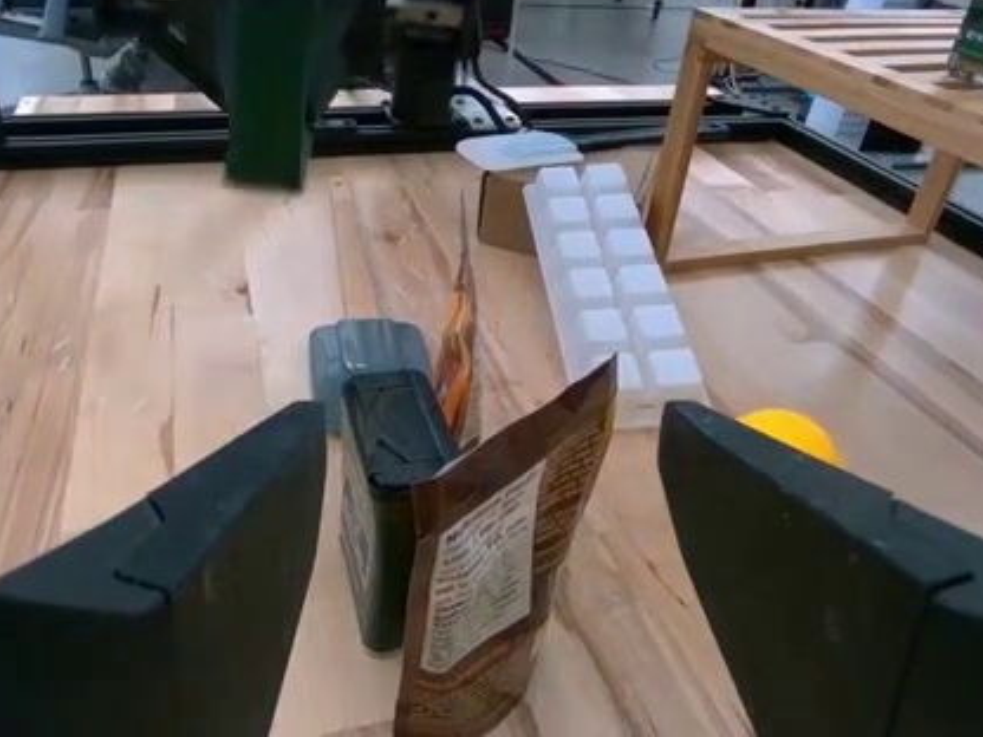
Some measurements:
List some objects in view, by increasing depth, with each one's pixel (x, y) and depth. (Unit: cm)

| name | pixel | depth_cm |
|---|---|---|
| brown snack bag | [495, 527] | 19.8 |
| dark green tin | [395, 435] | 24.3 |
| white ice cube tray | [606, 284] | 41.3 |
| small cardboard box | [502, 218] | 51.8 |

